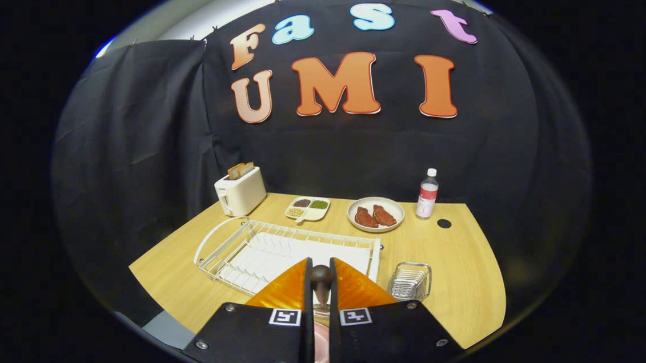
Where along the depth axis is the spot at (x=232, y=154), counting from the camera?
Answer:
The distance between the lens and the spot at (x=232, y=154) is 99.4 centimetres.
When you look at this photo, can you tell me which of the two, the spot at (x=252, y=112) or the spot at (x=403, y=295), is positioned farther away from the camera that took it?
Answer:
Of the spot at (x=252, y=112) and the spot at (x=403, y=295), the one with the larger depth is the spot at (x=252, y=112).
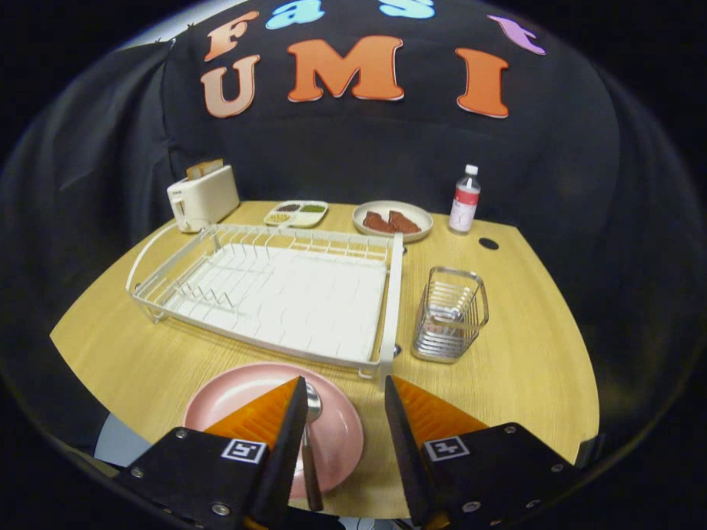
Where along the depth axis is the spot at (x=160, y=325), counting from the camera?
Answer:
The distance between the lens and the spot at (x=160, y=325) is 31.6 centimetres.
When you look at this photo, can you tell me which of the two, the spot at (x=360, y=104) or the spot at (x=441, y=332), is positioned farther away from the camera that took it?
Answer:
Of the spot at (x=360, y=104) and the spot at (x=441, y=332), the one with the larger depth is the spot at (x=360, y=104).
